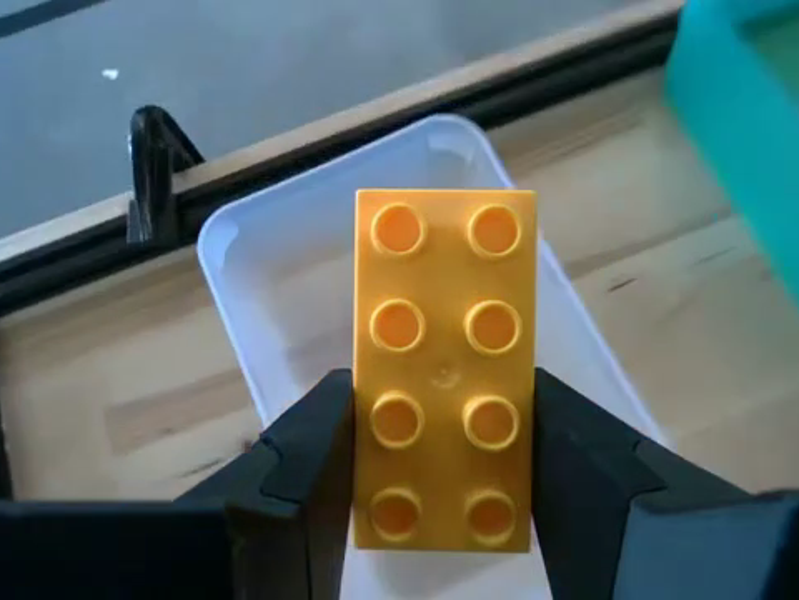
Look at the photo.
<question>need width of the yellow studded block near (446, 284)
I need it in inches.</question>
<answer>1.2 inches</answer>
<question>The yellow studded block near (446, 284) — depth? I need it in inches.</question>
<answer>3.5 inches</answer>
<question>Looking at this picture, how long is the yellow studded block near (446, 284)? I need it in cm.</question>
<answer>5.9 centimetres</answer>
